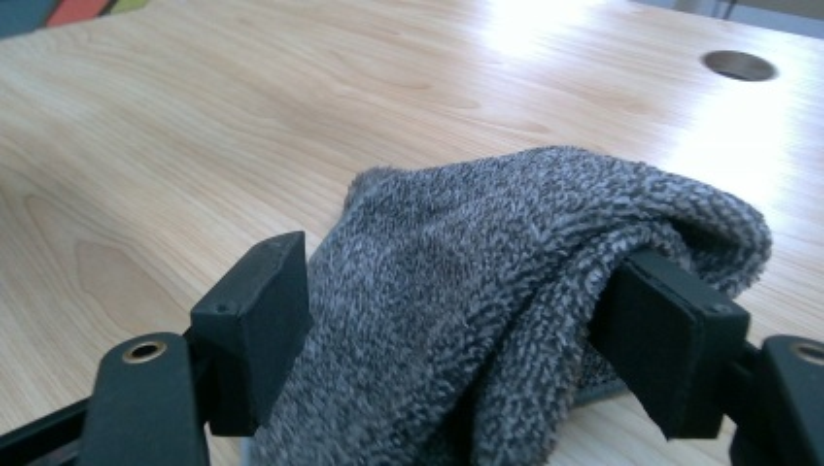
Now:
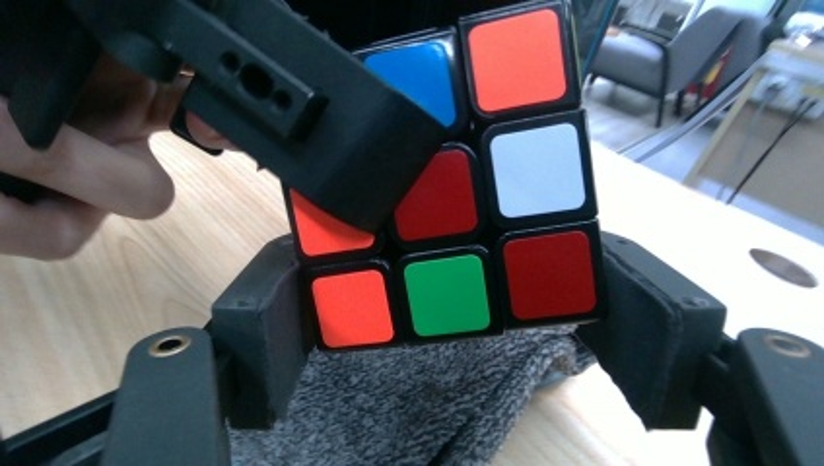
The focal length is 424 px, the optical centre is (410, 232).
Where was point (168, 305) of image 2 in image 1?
[79, 248]
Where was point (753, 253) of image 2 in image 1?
[706, 59]
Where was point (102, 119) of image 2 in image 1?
out of view
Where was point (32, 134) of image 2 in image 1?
out of view
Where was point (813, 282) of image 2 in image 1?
[772, 73]
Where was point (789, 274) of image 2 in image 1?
[748, 73]
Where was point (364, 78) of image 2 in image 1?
moved
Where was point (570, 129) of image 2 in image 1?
out of view
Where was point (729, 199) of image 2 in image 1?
[726, 13]
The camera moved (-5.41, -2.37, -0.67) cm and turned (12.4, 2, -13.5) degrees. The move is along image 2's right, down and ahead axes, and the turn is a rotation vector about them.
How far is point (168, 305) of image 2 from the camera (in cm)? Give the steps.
Match in image 1: (79, 248)
Lens distortion: small
With the camera's turn undone = (79, 248) rotated by (-12.4, -2, 13.5) degrees = (45, 259)
Disparity in x = 45 - 168 = -123 px
Pixels from centre = 45 - 410 = -365 px
Depth = (focal length * move right - pixels from centre * move ahead) / disparity = (424 * (-5.41) - (-365) * (-0.67)) / (-123) = (-2293.84 - 244.55) / (-123) = -2538.39 / (-123) = 20.6 cm
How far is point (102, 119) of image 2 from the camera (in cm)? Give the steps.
Match in image 1: out of view, so can't triangulate
Depth: about 12.5 cm
